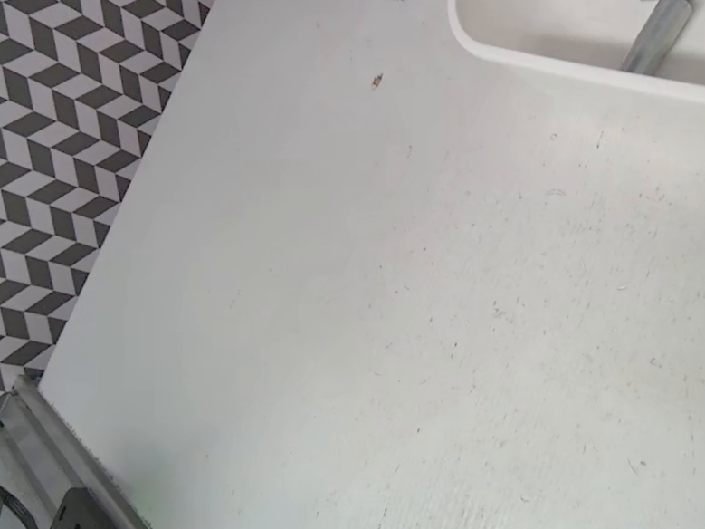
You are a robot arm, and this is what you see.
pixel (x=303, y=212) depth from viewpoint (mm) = 430
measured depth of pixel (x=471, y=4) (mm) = 308
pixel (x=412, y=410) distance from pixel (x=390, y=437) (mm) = 18
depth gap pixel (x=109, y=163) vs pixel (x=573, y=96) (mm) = 429
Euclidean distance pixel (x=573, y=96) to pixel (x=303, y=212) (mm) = 213
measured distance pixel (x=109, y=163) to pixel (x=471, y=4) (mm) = 494
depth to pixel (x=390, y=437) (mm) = 325
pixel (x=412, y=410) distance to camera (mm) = 319
